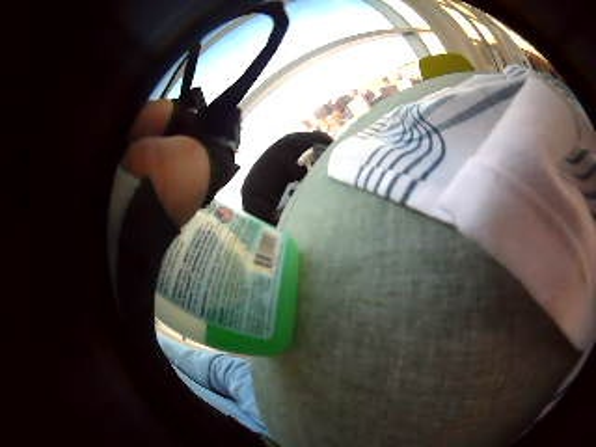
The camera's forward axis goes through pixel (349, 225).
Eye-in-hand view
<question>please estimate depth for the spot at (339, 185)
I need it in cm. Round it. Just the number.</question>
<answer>13</answer>
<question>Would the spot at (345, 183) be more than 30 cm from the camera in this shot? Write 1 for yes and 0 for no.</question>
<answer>0</answer>
